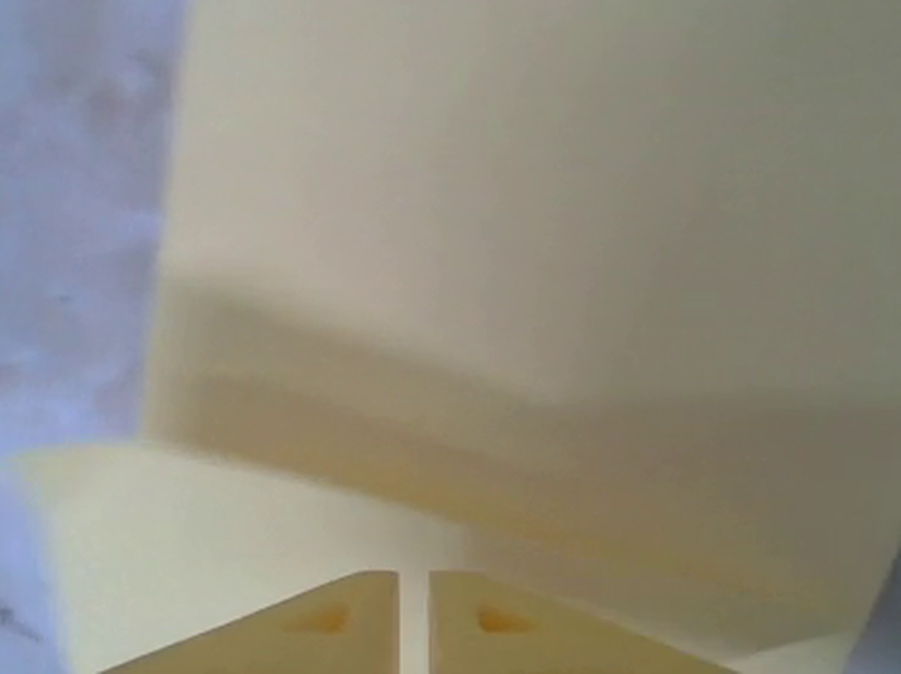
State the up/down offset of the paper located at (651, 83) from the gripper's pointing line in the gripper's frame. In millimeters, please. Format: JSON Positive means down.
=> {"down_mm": -47}
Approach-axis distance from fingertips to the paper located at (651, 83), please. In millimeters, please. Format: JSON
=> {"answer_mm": 24}
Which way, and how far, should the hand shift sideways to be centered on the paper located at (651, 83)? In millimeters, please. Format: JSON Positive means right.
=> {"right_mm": 24}
